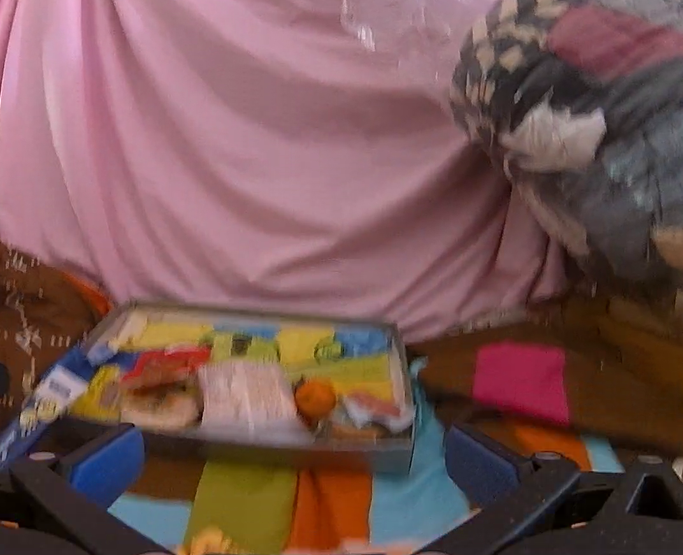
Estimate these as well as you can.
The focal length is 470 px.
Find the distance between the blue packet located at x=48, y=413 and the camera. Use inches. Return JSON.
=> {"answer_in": 13.2}
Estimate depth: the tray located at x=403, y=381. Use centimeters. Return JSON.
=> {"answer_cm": 46.5}
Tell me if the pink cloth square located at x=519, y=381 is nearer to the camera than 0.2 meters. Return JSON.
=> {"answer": false}
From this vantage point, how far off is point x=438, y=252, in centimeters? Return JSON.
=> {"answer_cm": 62.9}
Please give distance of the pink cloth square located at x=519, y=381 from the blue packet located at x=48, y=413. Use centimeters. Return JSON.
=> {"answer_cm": 41.1}
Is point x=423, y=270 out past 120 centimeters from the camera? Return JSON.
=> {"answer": false}
